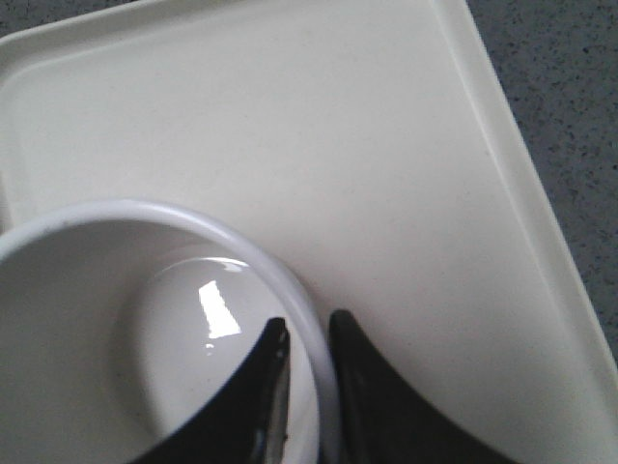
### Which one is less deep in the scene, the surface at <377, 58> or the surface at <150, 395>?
surface at <150, 395>

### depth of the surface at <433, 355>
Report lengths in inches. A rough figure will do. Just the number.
8

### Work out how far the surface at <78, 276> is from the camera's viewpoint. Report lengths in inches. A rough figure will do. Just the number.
6

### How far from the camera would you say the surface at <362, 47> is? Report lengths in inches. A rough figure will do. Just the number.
8

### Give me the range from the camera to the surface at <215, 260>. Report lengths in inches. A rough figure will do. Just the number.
8

